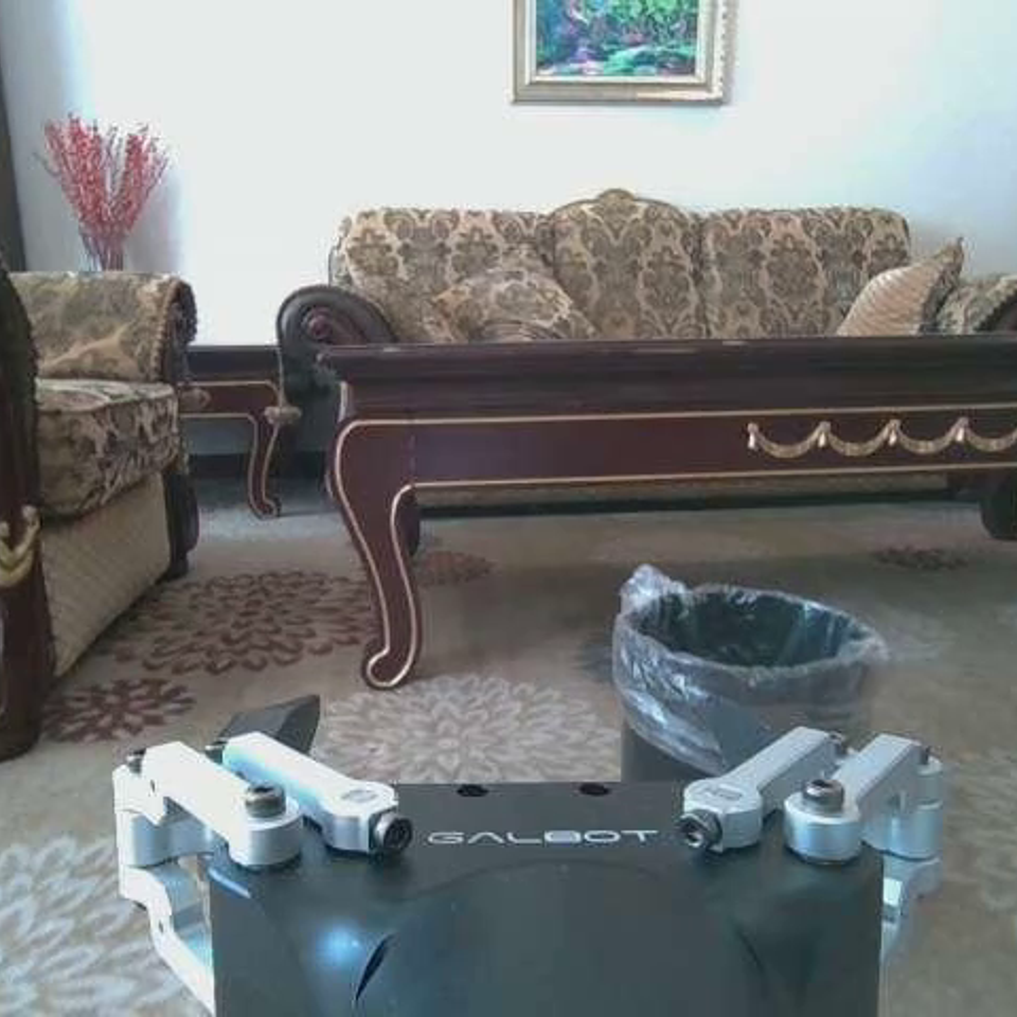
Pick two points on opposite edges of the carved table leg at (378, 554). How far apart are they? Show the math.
Physical size ≈ 40.0 cm
Edge pixels: (366, 425), (391, 687)
Size in the image = sqrt((391 - 366)^2 + (687 - 425)^2) = 263 px
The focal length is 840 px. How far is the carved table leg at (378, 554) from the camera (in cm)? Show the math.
Distance from the camera = focal length * physical size / size in the image = 840 * 40.0 / 263 = 127.8 cm
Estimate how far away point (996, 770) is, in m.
0.998
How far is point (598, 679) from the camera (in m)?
1.292
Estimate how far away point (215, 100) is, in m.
2.971
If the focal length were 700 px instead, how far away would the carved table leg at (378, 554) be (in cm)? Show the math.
Distance from the camera = focal length * physical size / size in the image = 700 * 40.0 / 263 = 106.5 cm
